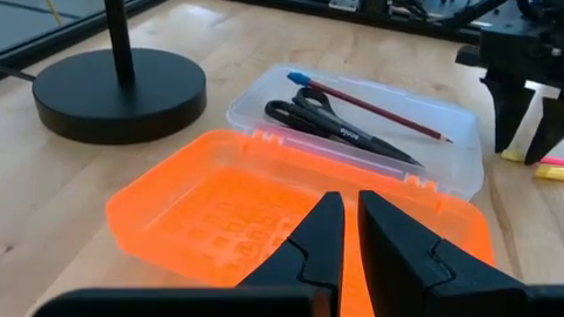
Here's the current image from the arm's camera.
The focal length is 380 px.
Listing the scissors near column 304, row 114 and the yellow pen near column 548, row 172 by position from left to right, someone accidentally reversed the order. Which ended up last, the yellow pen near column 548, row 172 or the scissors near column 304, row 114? the scissors
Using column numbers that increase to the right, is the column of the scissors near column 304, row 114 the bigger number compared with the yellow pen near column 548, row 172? no
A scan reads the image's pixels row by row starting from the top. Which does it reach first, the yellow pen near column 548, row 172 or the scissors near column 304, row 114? the scissors
